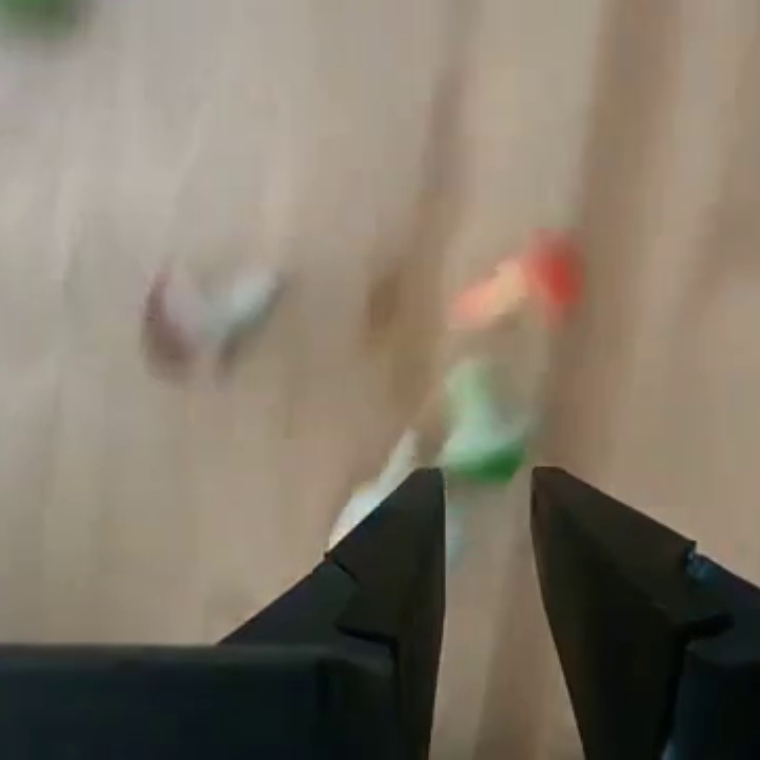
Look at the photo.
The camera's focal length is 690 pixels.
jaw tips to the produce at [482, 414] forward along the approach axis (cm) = 9.1
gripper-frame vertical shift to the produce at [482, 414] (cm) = down: 2.2
